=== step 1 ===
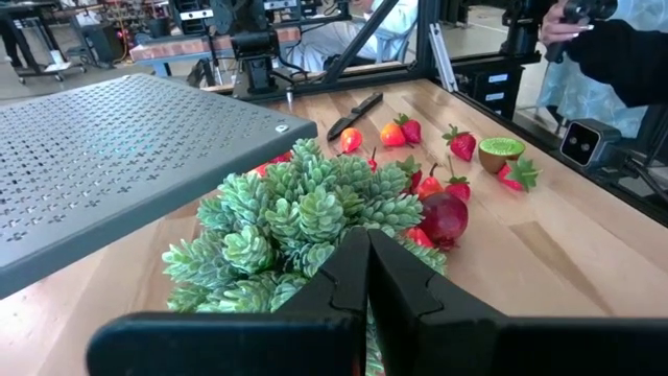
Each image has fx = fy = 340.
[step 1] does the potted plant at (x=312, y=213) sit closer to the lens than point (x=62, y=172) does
Yes
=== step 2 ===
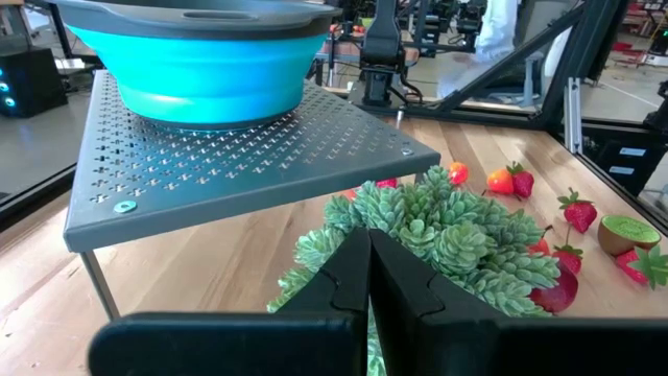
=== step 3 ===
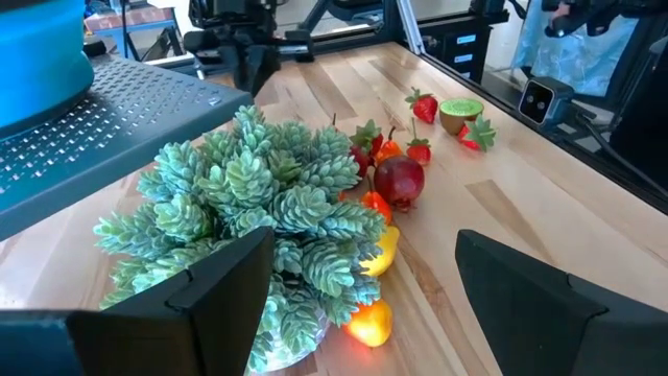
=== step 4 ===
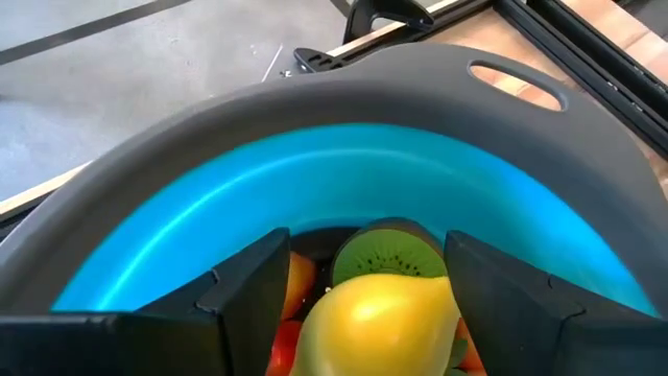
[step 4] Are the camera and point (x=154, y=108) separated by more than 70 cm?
Yes
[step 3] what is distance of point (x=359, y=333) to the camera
Depth: 22.8 cm.
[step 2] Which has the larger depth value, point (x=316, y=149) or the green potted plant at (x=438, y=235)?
I think point (x=316, y=149).
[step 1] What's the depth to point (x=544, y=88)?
That's 299.5 cm.
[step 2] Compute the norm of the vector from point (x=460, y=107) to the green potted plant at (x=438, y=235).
Roughly 74.5 cm in a straight line.
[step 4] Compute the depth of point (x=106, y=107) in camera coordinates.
About 130.7 cm.
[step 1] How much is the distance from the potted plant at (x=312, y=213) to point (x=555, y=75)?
Around 344.4 cm, point to point.
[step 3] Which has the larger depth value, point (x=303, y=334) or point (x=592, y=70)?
Point (x=592, y=70) is the farther one.
